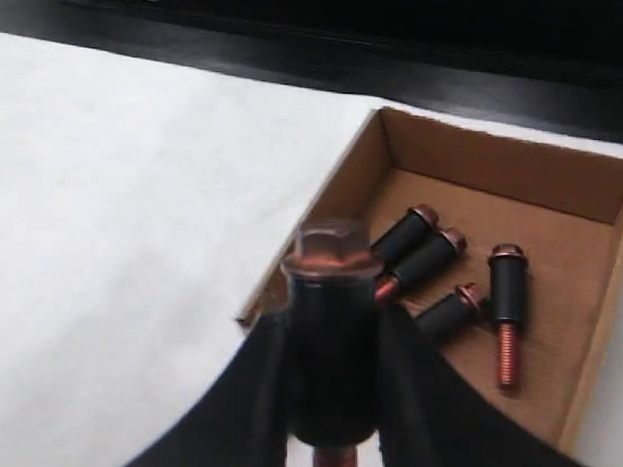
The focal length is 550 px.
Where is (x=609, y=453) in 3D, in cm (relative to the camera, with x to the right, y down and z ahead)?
(11.9, 8.8, 22.5)

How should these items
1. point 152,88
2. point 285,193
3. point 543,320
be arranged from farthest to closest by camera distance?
point 152,88 → point 285,193 → point 543,320

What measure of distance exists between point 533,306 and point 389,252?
0.075m

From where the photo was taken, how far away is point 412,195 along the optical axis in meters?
0.324

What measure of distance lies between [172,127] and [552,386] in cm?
28.1

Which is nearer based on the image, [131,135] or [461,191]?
[461,191]

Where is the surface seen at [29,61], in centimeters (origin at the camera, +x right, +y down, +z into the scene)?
(-23.1, -14.1, 45.8)

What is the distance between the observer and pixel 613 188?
0.271 m

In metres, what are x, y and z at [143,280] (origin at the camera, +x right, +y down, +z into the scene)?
(-0.095, 0.026, 0.320)

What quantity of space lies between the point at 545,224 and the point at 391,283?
3.56 inches

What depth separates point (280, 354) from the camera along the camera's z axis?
10.4 centimetres

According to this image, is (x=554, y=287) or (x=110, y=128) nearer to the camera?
(x=554, y=287)

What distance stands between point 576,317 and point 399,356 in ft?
0.658

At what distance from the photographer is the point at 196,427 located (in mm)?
81

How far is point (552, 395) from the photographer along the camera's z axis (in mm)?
250

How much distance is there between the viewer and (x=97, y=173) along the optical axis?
0.372 m

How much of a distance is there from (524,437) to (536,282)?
0.219 meters

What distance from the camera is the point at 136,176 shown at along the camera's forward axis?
1.189 ft

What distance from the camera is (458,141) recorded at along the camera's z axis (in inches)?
11.54

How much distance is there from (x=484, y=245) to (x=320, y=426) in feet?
0.690

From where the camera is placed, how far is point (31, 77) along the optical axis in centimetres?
44.5

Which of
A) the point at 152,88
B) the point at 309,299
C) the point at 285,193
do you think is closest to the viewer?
the point at 309,299
